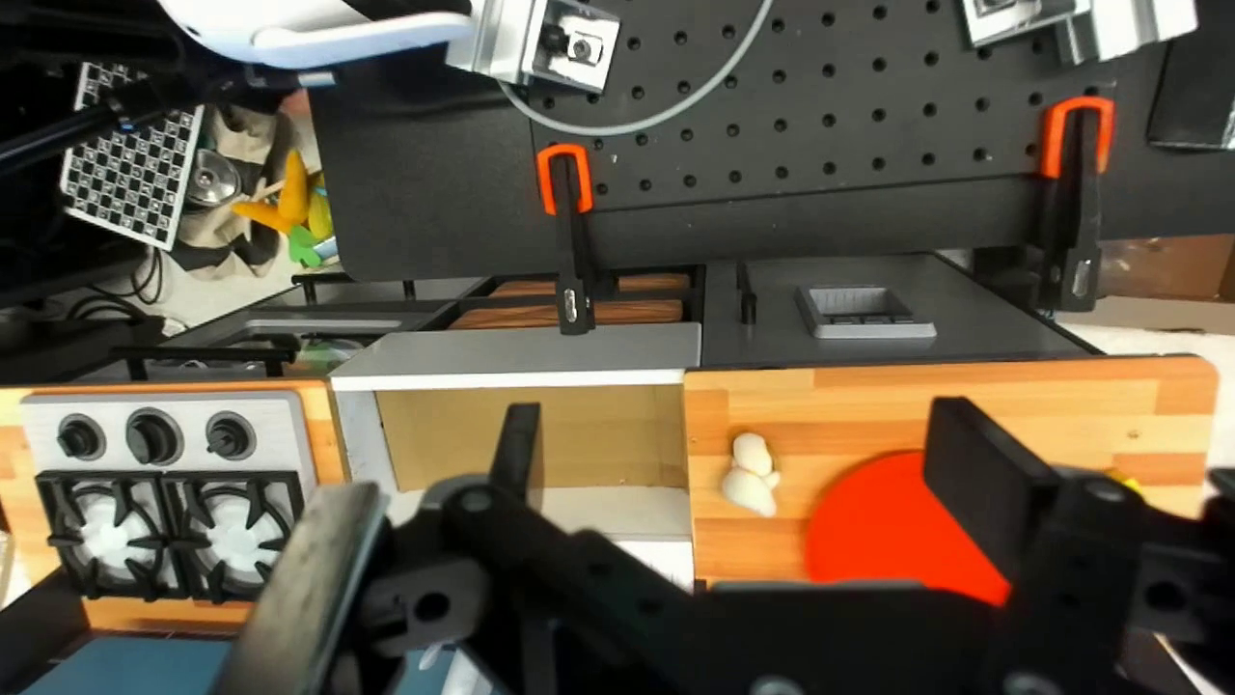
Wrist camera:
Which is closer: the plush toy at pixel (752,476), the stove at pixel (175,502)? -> plush toy
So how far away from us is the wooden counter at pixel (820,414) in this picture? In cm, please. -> 58.7
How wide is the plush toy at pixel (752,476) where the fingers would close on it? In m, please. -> 0.043
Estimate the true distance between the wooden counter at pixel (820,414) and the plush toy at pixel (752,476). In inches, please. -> 3.0
